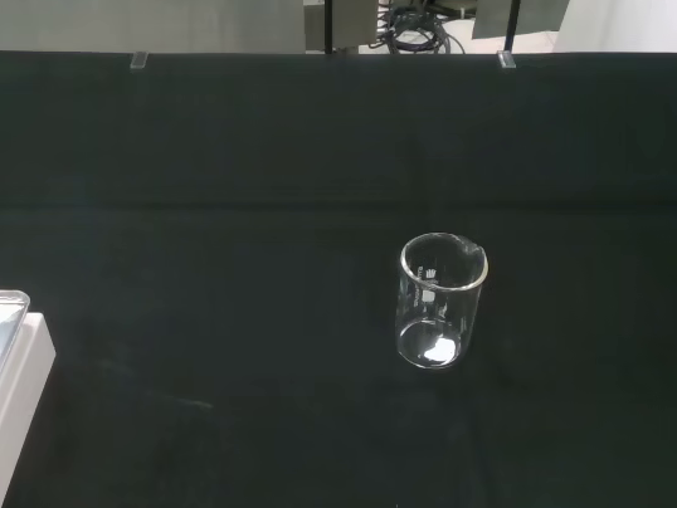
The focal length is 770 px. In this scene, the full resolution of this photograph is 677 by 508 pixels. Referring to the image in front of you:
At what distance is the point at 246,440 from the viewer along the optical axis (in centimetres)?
61.6

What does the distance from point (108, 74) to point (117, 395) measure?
552 millimetres

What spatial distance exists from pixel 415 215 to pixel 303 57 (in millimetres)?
377

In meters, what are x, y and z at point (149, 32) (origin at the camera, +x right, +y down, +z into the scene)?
(-0.478, -0.562, 1.927)

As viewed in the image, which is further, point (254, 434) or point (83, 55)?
point (83, 55)

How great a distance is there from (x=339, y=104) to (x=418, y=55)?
0.572ft

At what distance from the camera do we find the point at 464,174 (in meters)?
0.890

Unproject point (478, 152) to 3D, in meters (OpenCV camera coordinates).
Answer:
(0.168, -0.122, 0.924)

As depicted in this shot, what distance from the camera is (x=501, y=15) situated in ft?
8.015

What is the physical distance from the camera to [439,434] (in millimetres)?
625

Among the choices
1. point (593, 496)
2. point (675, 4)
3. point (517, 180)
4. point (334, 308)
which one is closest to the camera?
point (593, 496)

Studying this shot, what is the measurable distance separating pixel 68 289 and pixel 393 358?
0.316 meters

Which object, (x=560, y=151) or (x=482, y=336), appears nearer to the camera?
(x=482, y=336)

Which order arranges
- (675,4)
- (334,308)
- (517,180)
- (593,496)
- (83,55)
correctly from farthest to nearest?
(675,4) → (83,55) → (517,180) → (334,308) → (593,496)

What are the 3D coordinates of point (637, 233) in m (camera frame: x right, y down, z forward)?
(0.313, -0.022, 0.820)

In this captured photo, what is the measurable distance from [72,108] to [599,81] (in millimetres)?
699

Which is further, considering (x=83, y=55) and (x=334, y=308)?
(x=83, y=55)

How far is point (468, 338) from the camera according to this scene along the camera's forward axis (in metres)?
0.682

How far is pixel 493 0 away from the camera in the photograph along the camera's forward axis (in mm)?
2444

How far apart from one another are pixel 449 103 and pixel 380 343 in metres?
0.431

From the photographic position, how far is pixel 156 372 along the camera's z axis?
663 mm

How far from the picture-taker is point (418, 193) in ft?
2.828

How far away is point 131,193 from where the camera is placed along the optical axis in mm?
849
